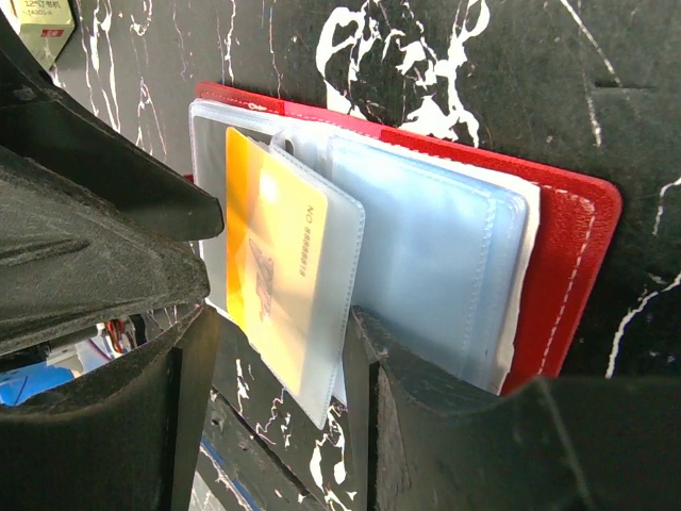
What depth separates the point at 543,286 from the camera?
0.344 ft

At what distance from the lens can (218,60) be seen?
17.8cm

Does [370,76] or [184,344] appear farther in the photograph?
[370,76]

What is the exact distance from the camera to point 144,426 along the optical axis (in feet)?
0.24

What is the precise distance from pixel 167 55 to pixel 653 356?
0.697ft

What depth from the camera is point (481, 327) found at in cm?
11.3

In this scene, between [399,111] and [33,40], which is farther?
[33,40]

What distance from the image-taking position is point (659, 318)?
9.5 centimetres

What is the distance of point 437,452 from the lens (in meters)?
0.05

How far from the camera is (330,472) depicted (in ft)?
0.69

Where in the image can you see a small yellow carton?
(46,16)

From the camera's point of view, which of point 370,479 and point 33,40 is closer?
point 370,479

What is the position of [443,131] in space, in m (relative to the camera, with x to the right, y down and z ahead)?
(0.025, -0.031, 0.117)

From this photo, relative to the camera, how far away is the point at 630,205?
0.09 m

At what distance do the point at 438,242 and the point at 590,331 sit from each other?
3.8 centimetres

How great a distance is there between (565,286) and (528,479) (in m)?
0.07

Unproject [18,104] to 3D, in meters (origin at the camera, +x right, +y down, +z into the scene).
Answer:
(-0.109, -0.051, 0.146)

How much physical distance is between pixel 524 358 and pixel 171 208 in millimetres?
128
